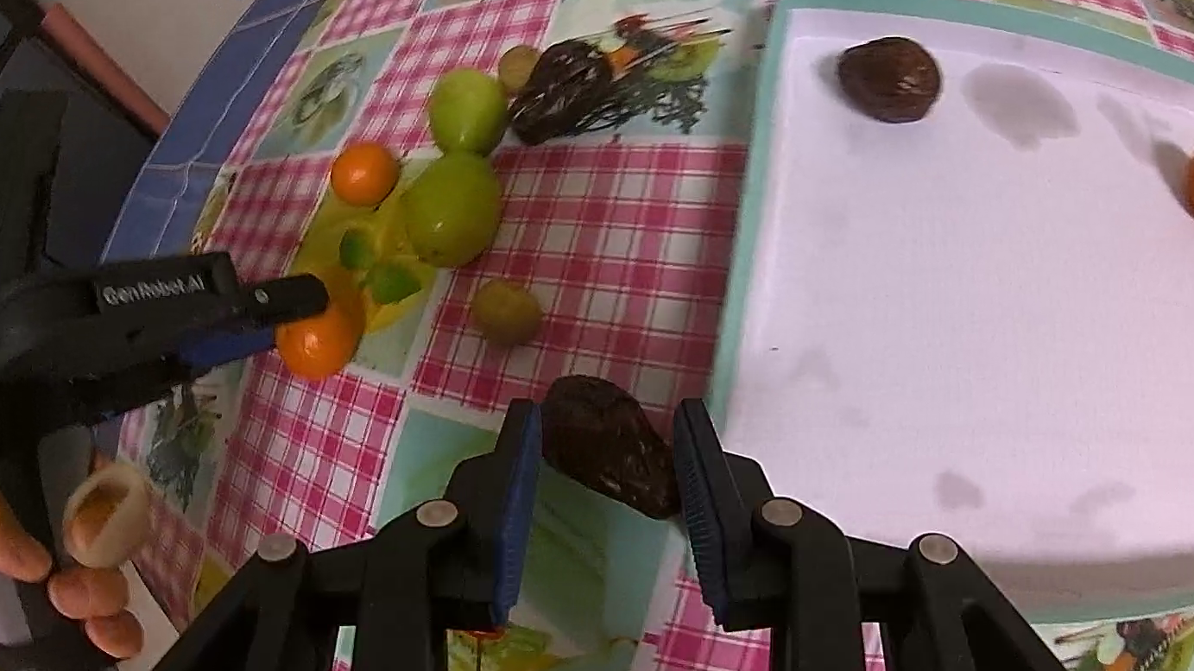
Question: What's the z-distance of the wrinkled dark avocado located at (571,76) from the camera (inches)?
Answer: 8.2

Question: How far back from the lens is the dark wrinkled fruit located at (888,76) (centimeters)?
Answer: 15.8

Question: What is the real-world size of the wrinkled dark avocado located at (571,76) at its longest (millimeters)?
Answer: 51

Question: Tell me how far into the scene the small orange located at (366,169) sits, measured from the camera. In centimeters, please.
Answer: 23.2

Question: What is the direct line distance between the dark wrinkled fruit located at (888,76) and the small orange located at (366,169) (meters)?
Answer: 0.228

